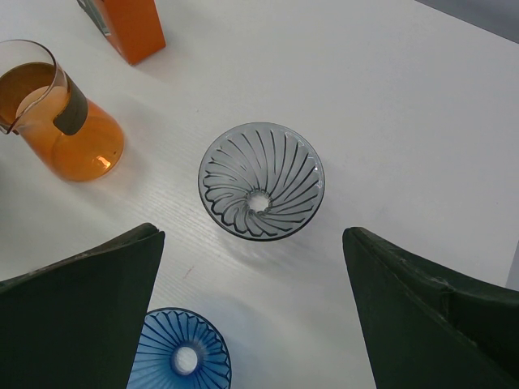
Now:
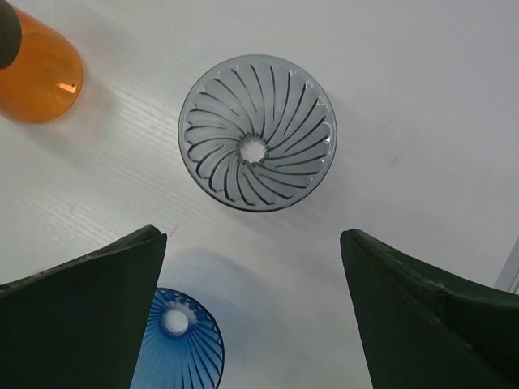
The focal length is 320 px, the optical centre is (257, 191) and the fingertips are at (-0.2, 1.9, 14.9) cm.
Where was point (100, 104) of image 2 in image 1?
[135, 166]
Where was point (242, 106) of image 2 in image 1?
[249, 163]
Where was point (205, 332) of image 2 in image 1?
[214, 369]
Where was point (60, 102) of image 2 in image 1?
[102, 165]
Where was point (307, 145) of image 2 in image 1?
[302, 191]
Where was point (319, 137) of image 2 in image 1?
[310, 183]
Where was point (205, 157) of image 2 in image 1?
[219, 200]
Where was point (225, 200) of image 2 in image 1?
[234, 231]
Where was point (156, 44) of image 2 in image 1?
[182, 123]
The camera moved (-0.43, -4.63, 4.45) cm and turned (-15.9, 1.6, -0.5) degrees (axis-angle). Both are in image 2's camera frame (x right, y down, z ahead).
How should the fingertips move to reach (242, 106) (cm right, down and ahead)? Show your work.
Same point in image 1: (249, 163)
Lens distortion: small
With the camera's turn undone = (249, 163) rotated by (15.9, -1.6, 0.5) degrees = (240, 69)
Parallax in y = 69 - 106 = -37 px
Pixels from centre = 69 - 191 = -122 px
Depth = (focal length × move down - pixels from centre × move ahead) / parallax = (320 × (-4.63) - (-122) × 4.45) / (-37) = (-1481.6 - (-542.9)) / (-37) = -938.7 / (-37) = 25.4 cm
Right of the camera = (x - centre x) × depth / focal length = (242 - 257) × 25.4 / 320 = -1.2 cm
Down from the camera = (y - centre y) × depth / focal length = (106 - 191) × 25.4 / 320 = -6.7 cm
From the fingertips = (right, down, depth) - fingertips = (-1.2, -6.7, 25.4) - (-0.2, 1.9, 14.9) = (-1.0, -8.6, 10.5) cm
Would the fingertips close on that exact spot? no
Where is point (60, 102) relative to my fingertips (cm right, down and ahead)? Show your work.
Same point in image 1: (102, 165)
Lens distortion: small
With the camera's turn undone = (102, 165) rotated by (15.9, -1.6, 0.5) degrees = (81, 68)
Parallax in y = 68 - 102 = -34 px
Pixels from centre = 68 - 191 = -123 px
Depth = (focal length × move down - pixels from centre × move ahead) / parallax = (320 × (-4.63) - (-123) × 4.45) / (-34) = (-1481.6 - (-547.35)) / (-34) = -934.25 / (-34) = 27.5 cm
Right of the camera ≈ -17.2 cm
Down from the camera ≈ -7.8 cm
From the fingertips = (right, down, depth) - fingertips = (-17.2, -7.8, 27.5) - (-0.2, 1.9, 14.9) = (-17.0, -9.7, 12.6) cm
Would the fingertips close on that exact spot? no
